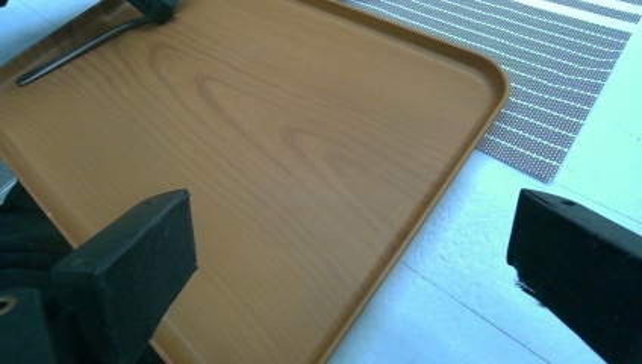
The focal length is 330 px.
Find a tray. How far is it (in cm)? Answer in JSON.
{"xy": [264, 152], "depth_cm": 22.3}
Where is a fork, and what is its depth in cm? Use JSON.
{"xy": [73, 57], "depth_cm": 30.4}
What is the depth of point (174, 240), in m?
0.081
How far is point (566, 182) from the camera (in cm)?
19.2
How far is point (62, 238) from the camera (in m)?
0.215
